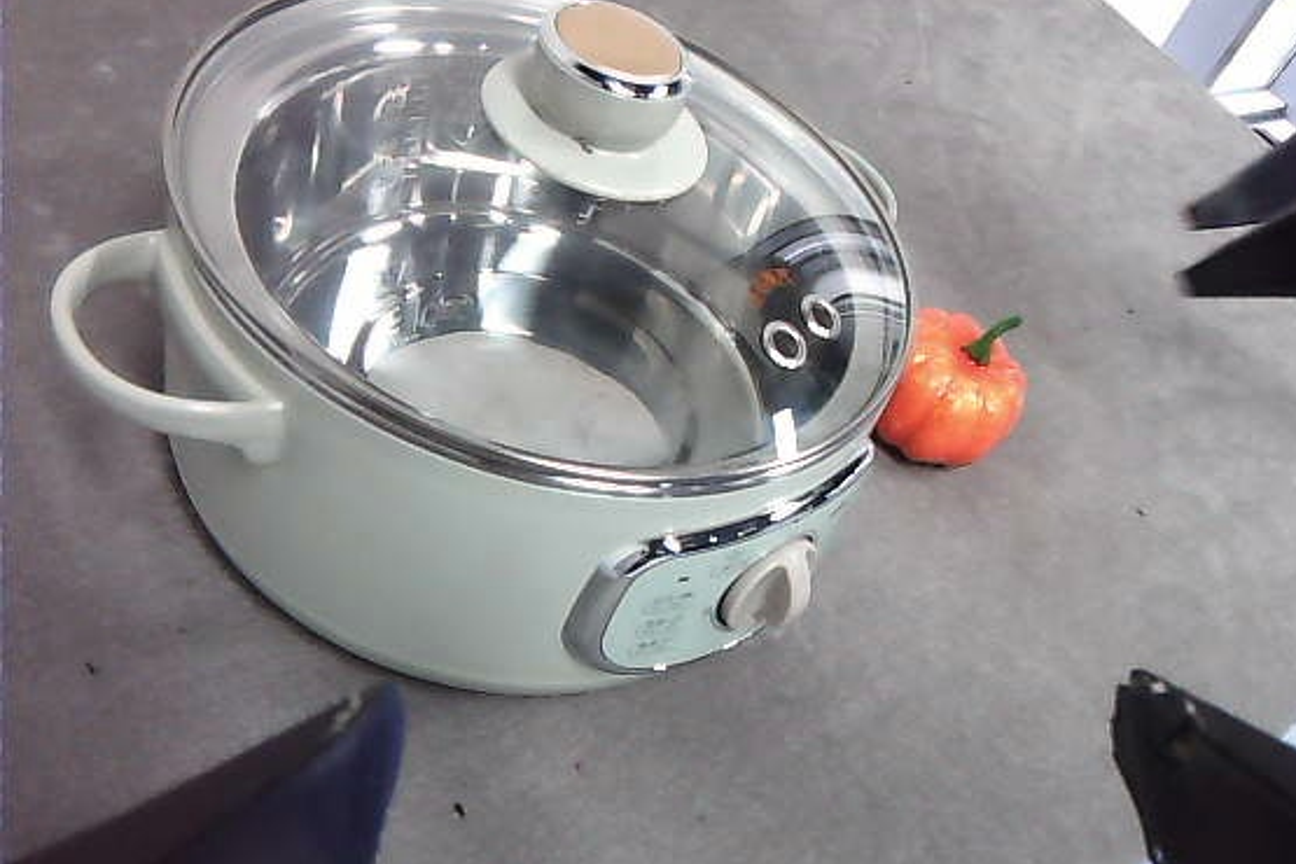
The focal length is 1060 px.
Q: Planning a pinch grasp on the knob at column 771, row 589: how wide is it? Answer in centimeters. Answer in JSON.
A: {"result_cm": 3.4}
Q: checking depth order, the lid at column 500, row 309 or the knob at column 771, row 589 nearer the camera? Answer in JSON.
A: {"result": "knob"}
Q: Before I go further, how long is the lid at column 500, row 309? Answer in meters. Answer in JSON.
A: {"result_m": 0.244}
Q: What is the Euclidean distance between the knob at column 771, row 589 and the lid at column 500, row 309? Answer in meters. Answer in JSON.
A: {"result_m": 0.208}
